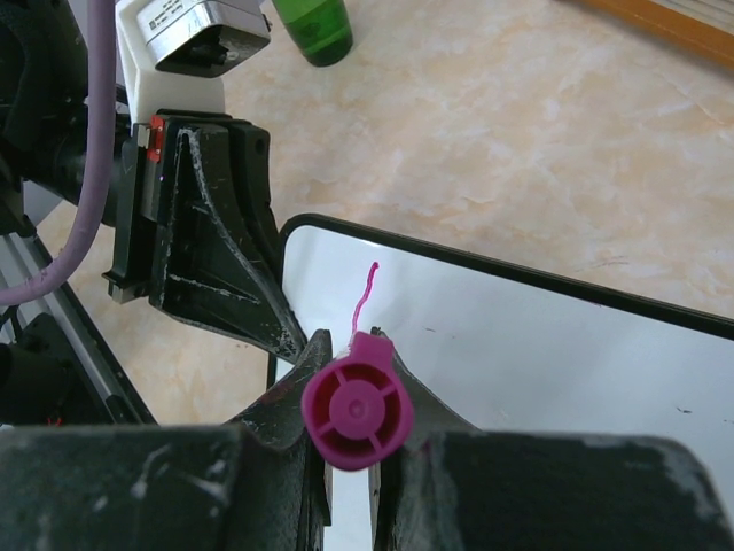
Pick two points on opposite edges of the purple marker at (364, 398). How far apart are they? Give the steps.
Physical size ≈ 1.7 cm
Endpoints: (304, 418), (402, 387)
Apparent size = √((402 − 304)² + (418 − 387)²) = 103 px
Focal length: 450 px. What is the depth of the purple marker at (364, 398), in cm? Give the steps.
Depth = focal length × physical size ÷ apparent size = 450 × 1.7 ÷ 103 = 7.4 cm
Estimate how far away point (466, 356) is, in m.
0.183
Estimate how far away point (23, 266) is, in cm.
52.6
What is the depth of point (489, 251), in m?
0.337
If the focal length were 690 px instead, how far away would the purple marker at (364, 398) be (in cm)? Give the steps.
Depth = focal length × physical size ÷ apparent size = 690 × 1.7 ÷ 103 = 11.4 cm
